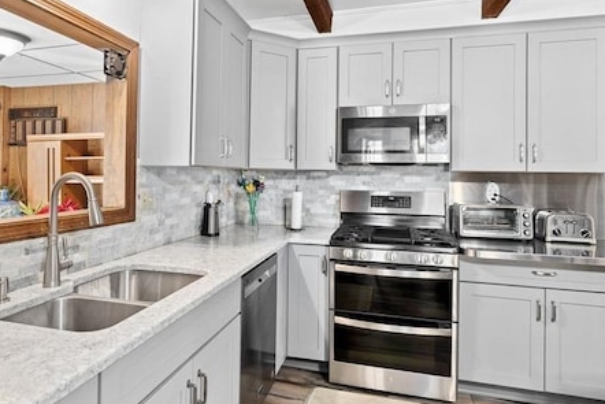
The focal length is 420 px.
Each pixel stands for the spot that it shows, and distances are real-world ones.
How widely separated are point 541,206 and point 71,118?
10.0ft

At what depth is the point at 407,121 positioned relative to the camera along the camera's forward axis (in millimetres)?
2955

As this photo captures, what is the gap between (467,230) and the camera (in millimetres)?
2936

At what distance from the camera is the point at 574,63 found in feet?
9.05

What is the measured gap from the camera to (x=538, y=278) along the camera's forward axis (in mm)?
2558

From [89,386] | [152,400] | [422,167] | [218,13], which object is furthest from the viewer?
[422,167]

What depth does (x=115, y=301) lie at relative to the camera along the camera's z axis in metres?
1.45

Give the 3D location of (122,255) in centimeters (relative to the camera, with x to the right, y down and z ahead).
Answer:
(-88, 26, 202)

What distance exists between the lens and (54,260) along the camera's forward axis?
59.0 inches

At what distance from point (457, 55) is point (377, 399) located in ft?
7.39

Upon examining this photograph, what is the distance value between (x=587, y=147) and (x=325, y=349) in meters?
2.11

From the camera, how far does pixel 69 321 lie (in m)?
1.50

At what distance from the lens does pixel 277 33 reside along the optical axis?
3024 mm

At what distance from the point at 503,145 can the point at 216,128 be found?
74.5 inches

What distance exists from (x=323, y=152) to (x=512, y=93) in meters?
1.31

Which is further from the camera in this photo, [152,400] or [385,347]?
[385,347]

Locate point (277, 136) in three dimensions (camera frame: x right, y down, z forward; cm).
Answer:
(-20, -50, 312)

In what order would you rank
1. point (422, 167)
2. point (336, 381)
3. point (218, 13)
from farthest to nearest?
1. point (422, 167)
2. point (336, 381)
3. point (218, 13)

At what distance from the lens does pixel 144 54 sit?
6.81ft

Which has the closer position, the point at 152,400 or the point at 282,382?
the point at 152,400

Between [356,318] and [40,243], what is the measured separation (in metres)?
1.83

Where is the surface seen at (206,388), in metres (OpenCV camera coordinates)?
(-0.36, 0.68, 1.60)

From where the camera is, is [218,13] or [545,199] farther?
[545,199]
